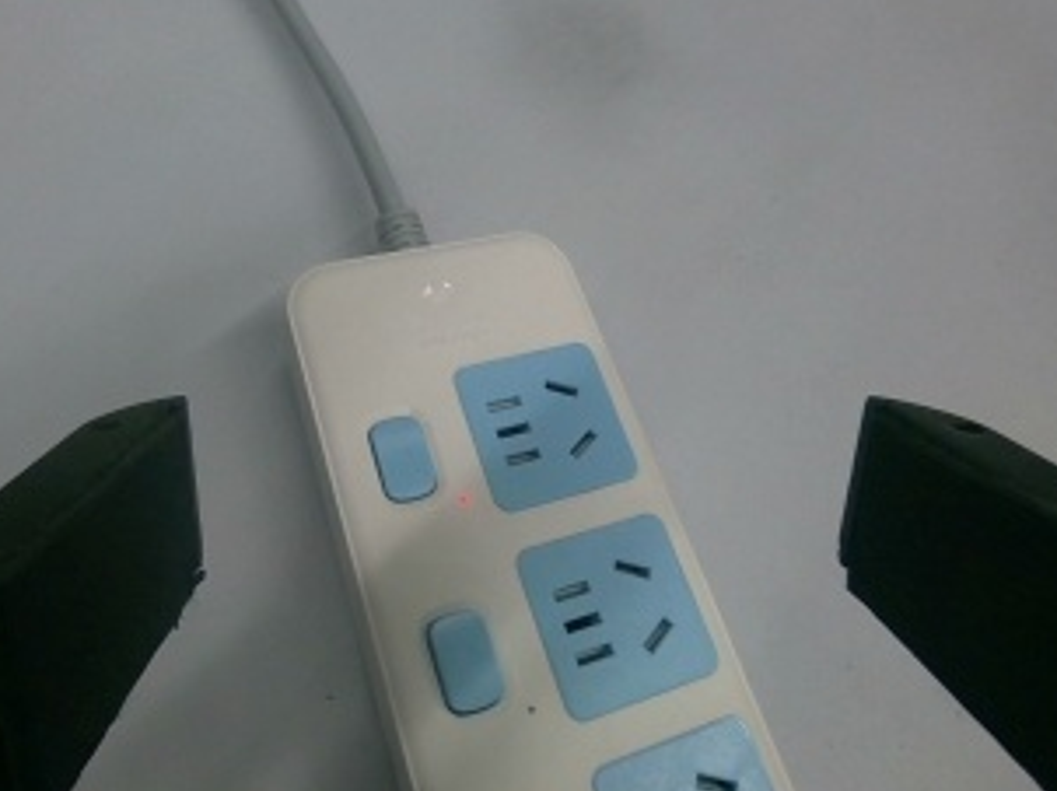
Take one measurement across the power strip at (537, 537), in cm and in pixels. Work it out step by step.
True size ≈ 6.9 cm
Endpoints: (356, 591), (665, 501)
Size in the image = sqrt((665 - 356)^2 + (591 - 501)^2) = 322 px
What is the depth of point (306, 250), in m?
0.21
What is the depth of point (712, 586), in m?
0.19
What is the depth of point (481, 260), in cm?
18.1
